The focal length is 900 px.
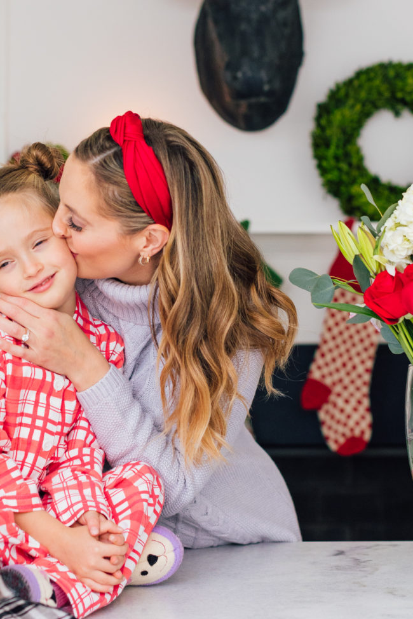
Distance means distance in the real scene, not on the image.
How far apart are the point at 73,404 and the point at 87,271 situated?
0.19 m

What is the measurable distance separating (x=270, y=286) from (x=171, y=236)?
19 centimetres

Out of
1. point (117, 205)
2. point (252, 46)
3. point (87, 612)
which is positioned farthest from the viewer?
point (252, 46)

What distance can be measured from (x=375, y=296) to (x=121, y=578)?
0.42 metres

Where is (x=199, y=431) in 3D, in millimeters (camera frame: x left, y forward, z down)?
(10, 1166, 153)

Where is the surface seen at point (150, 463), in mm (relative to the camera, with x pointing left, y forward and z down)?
(72, 1178, 196)

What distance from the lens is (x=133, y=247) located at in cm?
125

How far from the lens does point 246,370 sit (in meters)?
1.29

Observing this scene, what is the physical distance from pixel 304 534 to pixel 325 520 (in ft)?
0.39

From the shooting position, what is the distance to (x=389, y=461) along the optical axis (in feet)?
11.0

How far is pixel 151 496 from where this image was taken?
1.11m

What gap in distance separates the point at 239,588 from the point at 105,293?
1.44 feet

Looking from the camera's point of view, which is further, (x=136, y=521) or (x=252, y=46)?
(x=252, y=46)

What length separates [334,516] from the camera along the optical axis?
10.6 feet

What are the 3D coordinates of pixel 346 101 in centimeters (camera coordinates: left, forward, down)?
(-50, 317, -73)

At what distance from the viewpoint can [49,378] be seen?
46.1 inches

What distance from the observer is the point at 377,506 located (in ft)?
10.7

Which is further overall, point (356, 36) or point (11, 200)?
point (356, 36)

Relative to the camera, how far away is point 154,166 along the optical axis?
47.5 inches

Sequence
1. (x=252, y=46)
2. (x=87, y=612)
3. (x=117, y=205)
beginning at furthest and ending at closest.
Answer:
(x=252, y=46) → (x=117, y=205) → (x=87, y=612)

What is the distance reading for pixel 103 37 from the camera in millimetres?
3253

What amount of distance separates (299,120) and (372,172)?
33 cm

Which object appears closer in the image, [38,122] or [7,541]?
[7,541]
